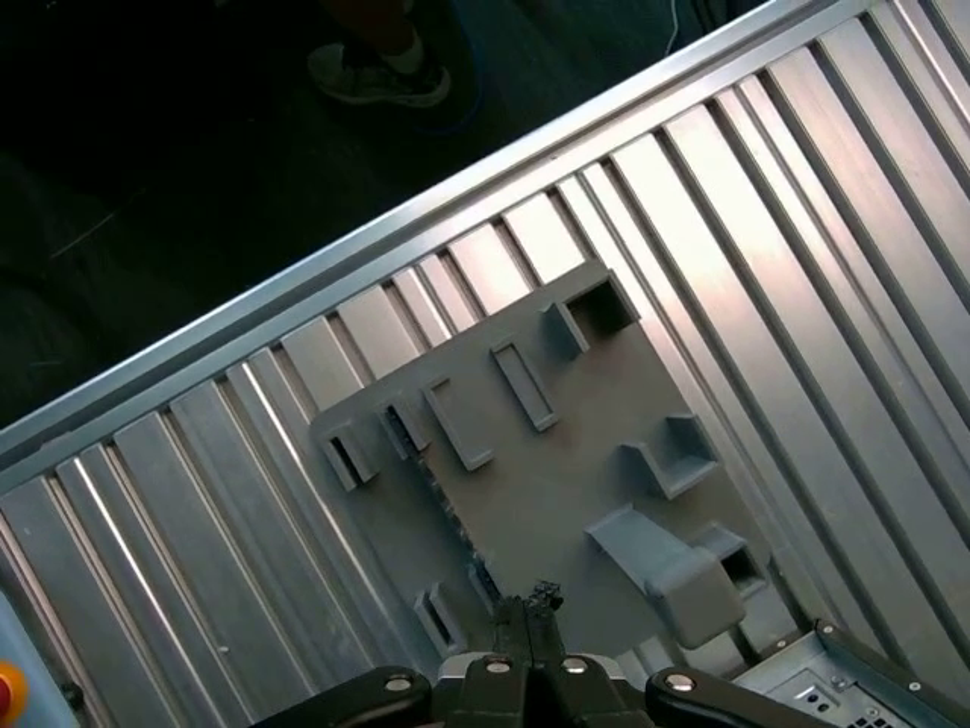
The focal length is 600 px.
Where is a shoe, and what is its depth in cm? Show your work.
Position in the image: (352, 75)
Edges: (309, 71), (450, 78)
Apparent span = √((450 - 309)² + (78 - 71)²) = 141 px
True span ≈ 28.2 cm
Distance = focal length × true span / apparent span = 600 × 28.2 / 141 = 120.0 cm
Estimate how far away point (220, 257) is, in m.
1.164
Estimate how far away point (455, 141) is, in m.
1.192
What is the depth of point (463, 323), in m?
0.374
